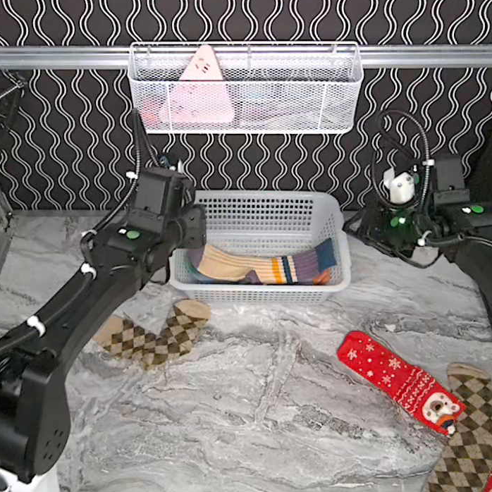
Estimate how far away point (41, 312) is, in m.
0.541
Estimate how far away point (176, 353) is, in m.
0.985
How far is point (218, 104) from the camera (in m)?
0.894
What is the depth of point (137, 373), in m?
0.973
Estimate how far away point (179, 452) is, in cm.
88.5
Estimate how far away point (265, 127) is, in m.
0.929
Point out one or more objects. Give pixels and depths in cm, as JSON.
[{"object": "pink triangular item", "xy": [201, 95], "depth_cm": 87.8}]
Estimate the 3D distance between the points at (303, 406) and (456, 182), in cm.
46.5
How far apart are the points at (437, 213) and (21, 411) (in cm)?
52.9
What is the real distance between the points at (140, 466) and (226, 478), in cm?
14.5
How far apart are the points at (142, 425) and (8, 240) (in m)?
0.560
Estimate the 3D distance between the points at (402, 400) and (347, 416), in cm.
10.0
